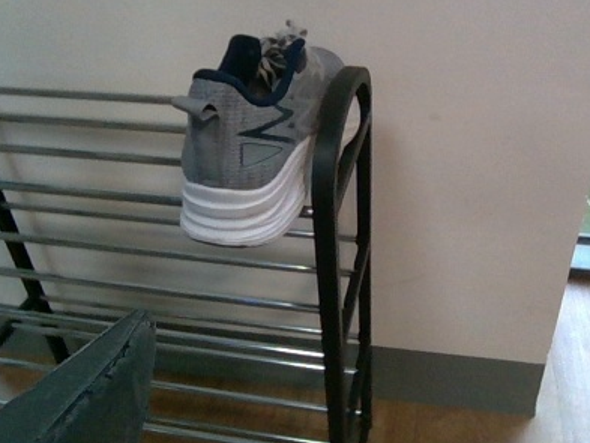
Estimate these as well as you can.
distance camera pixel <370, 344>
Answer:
71.4 cm
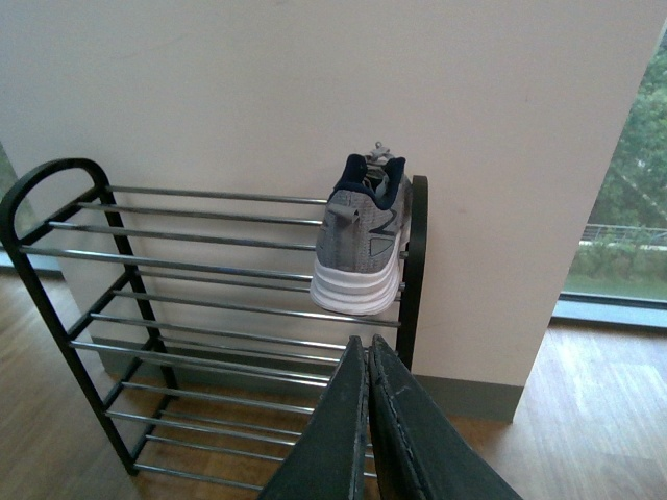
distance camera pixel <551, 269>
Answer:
61.9 cm
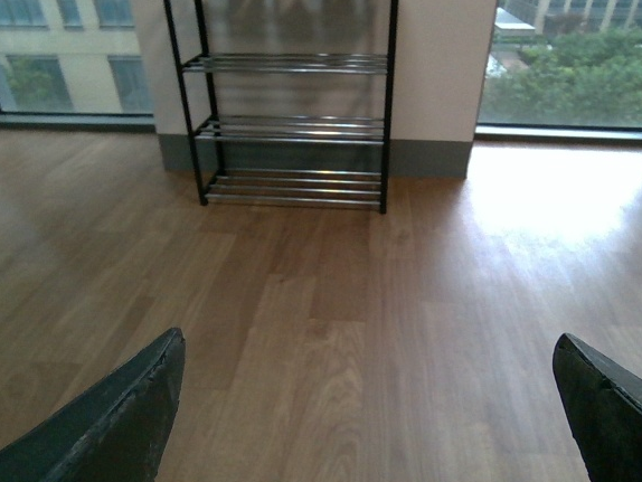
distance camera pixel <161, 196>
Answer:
131.6 cm
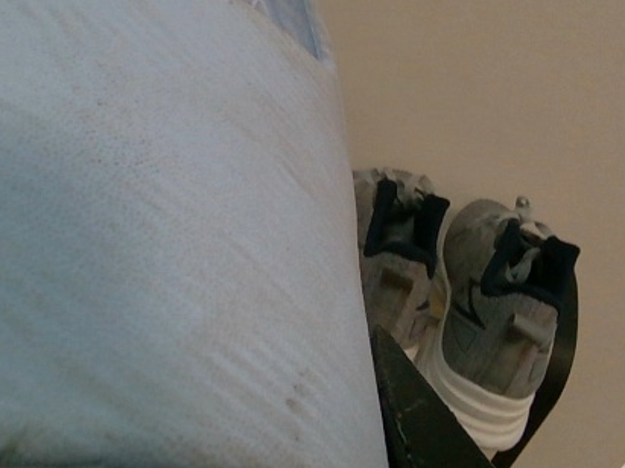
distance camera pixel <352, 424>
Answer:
6.9 cm
